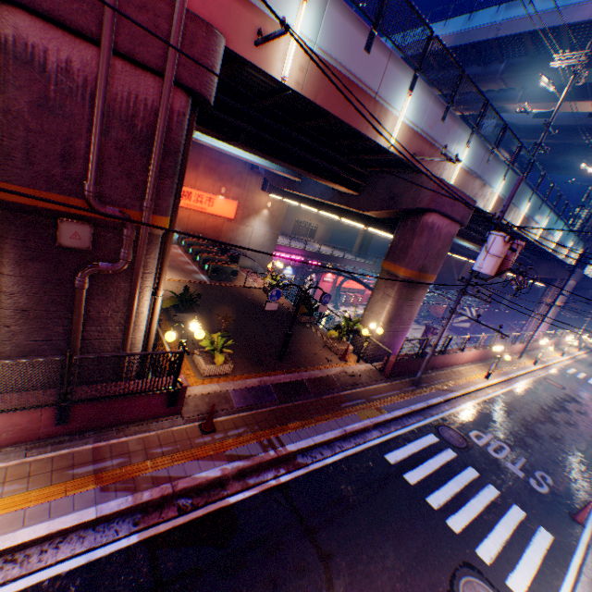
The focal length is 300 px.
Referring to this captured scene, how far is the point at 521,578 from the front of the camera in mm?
7199

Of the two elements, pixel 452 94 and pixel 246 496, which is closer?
pixel 246 496

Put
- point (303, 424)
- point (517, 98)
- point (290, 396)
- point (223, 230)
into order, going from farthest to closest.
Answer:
point (517, 98) → point (223, 230) → point (290, 396) → point (303, 424)

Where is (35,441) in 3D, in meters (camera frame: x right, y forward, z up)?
(-5.60, 6.37, -3.14)

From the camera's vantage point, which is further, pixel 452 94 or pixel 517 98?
pixel 517 98

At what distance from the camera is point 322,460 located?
8688 mm

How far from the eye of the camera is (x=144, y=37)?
570 cm

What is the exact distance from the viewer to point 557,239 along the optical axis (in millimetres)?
27000

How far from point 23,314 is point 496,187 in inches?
847

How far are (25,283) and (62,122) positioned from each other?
3.41 m

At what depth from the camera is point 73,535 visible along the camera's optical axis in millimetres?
5301

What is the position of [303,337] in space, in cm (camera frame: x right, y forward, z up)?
(41, 1538, -214)

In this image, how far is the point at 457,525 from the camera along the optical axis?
8.03 meters

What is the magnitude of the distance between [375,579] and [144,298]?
8373mm

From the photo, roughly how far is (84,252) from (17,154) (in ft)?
6.80

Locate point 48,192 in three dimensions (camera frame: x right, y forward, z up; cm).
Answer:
(-496, 593, 207)

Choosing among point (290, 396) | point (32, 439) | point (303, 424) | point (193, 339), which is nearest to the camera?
point (32, 439)

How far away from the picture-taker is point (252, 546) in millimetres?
6043

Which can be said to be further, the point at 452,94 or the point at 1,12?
the point at 452,94

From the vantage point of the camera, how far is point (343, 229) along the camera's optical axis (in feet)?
226

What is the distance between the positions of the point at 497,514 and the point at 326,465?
5.36 metres

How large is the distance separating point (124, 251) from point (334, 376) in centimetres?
914

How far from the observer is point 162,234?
7.62m
